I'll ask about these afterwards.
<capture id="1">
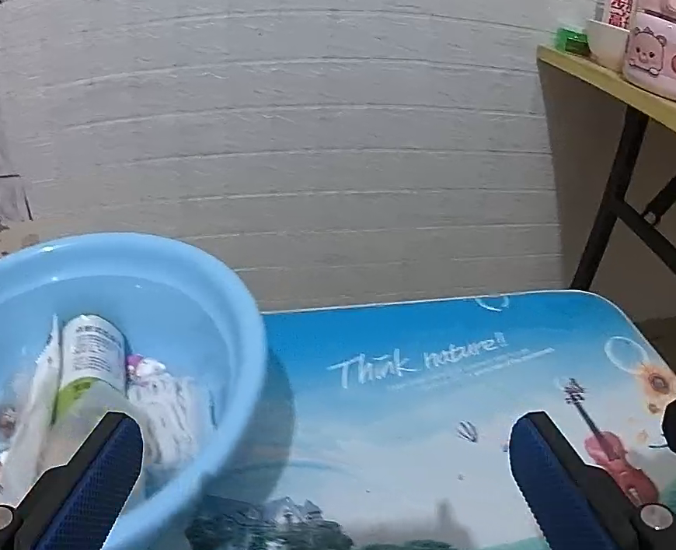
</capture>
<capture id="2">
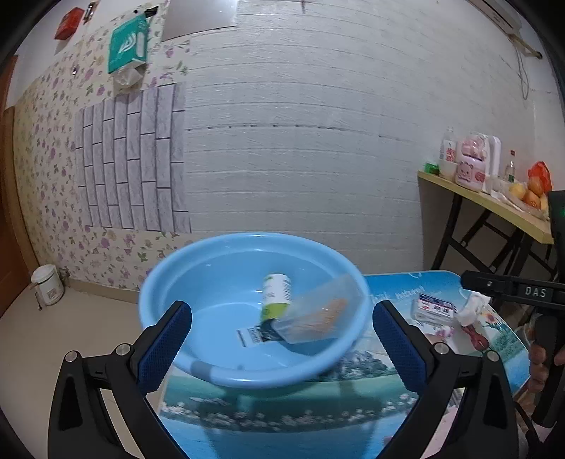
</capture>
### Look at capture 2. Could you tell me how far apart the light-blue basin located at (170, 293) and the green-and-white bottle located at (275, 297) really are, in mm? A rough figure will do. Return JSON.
{"result_mm": 137}

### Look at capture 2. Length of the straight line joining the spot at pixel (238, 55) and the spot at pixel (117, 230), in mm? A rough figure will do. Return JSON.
{"result_mm": 901}

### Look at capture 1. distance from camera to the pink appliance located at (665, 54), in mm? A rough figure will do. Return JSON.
{"result_mm": 440}

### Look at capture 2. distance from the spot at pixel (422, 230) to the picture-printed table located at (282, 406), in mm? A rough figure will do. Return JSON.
{"result_mm": 932}

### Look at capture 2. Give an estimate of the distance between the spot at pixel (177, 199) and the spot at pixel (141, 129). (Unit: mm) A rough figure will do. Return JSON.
{"result_mm": 330}

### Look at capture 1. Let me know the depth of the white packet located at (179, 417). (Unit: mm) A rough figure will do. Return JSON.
{"result_mm": 276}

